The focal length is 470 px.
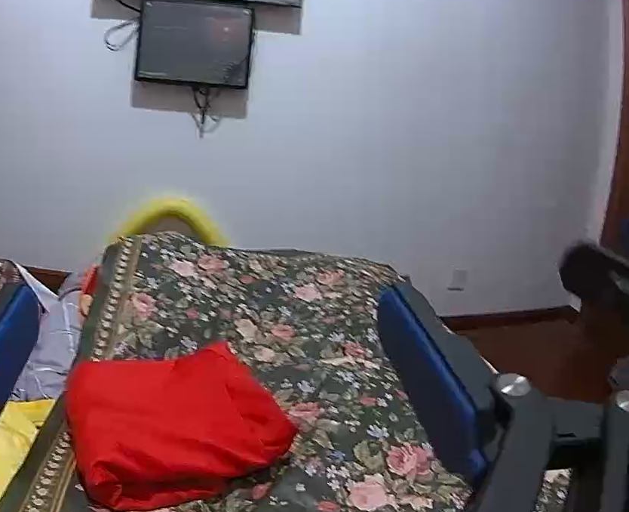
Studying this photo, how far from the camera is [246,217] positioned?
1.745m

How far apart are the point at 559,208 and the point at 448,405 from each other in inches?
93.23

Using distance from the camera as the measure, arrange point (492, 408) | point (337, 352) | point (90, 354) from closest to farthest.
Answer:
point (492, 408), point (90, 354), point (337, 352)

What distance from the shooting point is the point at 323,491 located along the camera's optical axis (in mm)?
471

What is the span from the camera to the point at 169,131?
156.4 centimetres

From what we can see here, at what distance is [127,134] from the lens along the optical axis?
1530mm

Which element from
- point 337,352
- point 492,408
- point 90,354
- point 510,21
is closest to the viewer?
point 492,408

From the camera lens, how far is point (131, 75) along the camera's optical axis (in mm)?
1461

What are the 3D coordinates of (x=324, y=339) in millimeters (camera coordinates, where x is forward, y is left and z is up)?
(817, -22, -148)

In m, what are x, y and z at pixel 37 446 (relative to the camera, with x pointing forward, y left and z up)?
(0.441, 0.302, -0.242)

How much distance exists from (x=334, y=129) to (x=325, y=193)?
0.249 metres

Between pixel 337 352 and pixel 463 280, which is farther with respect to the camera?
pixel 463 280

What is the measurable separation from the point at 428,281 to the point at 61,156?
161.8cm

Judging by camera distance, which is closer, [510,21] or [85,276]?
[85,276]

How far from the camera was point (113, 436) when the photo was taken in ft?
1.416

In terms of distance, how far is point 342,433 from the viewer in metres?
0.555

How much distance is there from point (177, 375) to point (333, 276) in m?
0.497

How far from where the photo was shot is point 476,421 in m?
0.113

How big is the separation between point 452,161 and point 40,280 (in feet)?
5.274

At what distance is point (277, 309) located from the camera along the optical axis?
0.909m

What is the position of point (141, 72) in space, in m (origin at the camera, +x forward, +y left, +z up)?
(1.398, 0.579, 0.616)

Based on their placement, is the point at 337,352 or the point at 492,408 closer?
the point at 492,408

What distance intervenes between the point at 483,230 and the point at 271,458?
178.0cm
